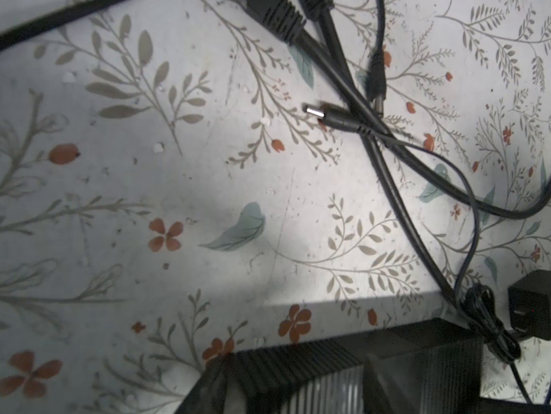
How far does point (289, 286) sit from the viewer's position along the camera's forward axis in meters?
0.12

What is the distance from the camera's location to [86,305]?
0.303 ft

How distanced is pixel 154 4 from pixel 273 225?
0.09 m

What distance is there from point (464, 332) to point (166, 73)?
0.19 meters

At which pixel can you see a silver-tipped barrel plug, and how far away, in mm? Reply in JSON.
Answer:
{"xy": [314, 112], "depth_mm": 126}

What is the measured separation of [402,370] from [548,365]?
9.57 inches

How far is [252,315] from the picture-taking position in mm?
115

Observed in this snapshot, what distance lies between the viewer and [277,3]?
108mm

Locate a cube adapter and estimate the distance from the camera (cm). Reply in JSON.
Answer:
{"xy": [541, 306], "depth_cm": 18.4}

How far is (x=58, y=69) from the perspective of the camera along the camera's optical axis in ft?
0.30

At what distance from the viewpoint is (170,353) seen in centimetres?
10.2

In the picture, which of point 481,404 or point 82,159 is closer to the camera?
point 82,159

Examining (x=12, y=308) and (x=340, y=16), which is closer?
(x=12, y=308)

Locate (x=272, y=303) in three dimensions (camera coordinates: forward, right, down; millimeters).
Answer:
(119, -1, 40)

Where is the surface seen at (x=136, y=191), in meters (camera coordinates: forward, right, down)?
(0.099, -0.049, -0.005)

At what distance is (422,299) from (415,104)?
0.11 m

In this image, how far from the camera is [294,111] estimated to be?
0.410ft

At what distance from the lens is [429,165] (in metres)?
0.16
